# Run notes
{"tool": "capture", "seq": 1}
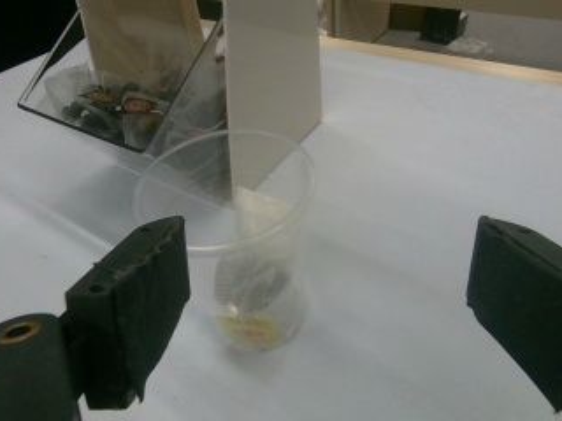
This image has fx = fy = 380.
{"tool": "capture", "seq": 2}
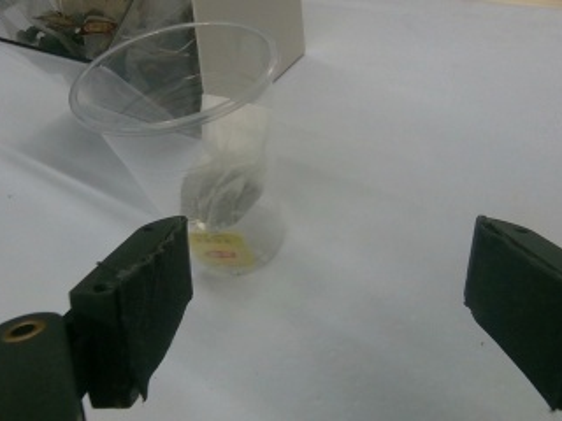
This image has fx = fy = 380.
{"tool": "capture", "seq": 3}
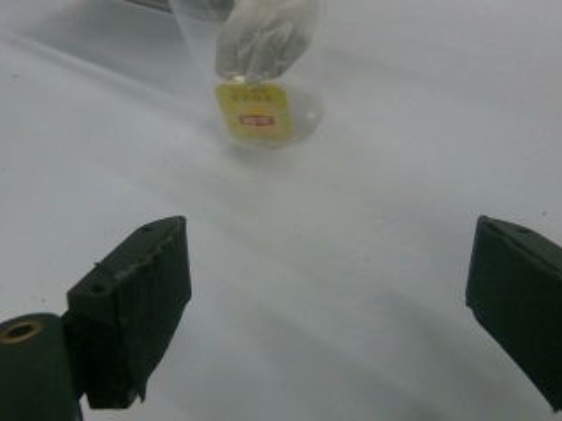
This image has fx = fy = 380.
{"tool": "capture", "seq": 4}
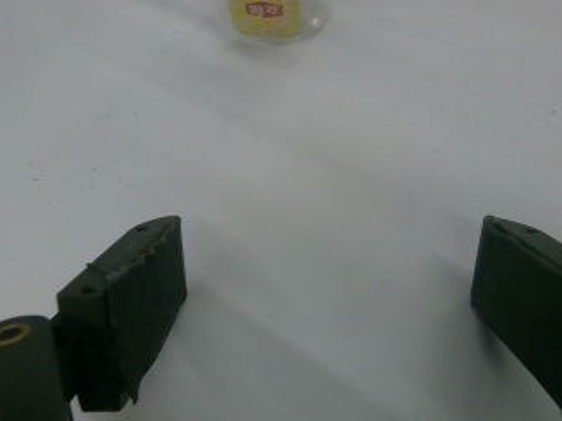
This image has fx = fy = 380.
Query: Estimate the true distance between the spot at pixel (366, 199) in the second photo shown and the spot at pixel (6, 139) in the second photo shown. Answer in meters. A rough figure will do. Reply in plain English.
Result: It comes to 0.27 m.
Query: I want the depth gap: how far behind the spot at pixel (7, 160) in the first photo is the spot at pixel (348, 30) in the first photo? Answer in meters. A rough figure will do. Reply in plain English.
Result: Roughly 1.40 m farther from the camera.
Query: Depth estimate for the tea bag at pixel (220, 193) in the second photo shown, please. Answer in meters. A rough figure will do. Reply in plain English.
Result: I'd say 0.15 m.
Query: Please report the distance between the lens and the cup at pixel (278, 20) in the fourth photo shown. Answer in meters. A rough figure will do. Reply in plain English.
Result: I'd estimate 0.15 m.
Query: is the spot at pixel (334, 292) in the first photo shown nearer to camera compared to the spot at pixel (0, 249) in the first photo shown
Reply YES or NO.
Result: YES
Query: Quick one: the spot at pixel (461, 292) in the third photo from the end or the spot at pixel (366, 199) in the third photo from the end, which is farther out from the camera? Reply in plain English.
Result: The spot at pixel (366, 199) in the third photo from the end.
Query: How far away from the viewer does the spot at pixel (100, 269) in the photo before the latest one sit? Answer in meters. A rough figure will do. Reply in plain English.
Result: That's 0.07 m.
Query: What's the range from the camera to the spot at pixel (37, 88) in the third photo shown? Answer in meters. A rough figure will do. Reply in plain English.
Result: Its depth is about 0.21 m.
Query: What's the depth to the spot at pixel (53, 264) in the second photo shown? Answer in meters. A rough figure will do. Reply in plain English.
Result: Somewhere near 0.20 m.
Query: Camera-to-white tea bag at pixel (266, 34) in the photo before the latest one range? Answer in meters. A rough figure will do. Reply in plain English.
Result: 0.13 m.
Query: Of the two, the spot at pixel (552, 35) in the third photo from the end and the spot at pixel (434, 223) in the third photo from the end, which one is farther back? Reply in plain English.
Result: My answer is the spot at pixel (552, 35) in the third photo from the end.
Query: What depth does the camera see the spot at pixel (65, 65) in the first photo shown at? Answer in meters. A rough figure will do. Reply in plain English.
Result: It's about 0.26 m away.
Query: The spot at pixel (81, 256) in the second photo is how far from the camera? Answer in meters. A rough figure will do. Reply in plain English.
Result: Maybe 0.20 m.
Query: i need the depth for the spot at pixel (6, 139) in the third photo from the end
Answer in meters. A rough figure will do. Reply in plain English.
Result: The camera is 0.29 m from the spot at pixel (6, 139) in the third photo from the end.
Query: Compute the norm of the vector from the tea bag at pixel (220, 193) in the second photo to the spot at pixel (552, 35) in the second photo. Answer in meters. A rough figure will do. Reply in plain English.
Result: Straight line: 0.30 m.
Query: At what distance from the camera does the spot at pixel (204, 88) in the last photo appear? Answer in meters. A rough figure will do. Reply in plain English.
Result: The depth is 0.15 m.
